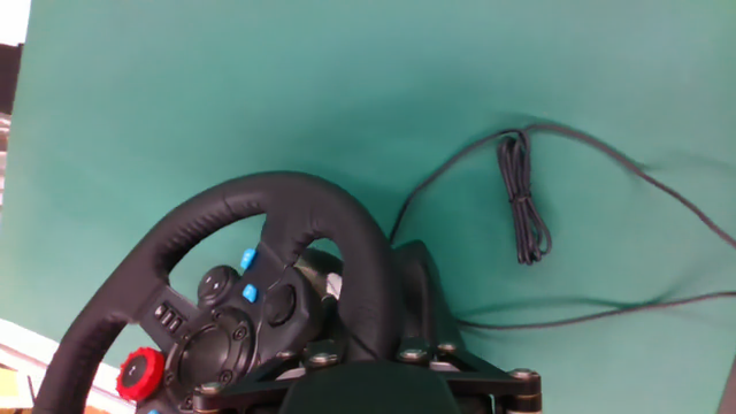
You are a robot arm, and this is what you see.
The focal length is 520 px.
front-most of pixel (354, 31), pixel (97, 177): pixel (354, 31)
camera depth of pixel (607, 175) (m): 0.41
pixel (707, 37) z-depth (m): 0.38
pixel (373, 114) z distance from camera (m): 0.45
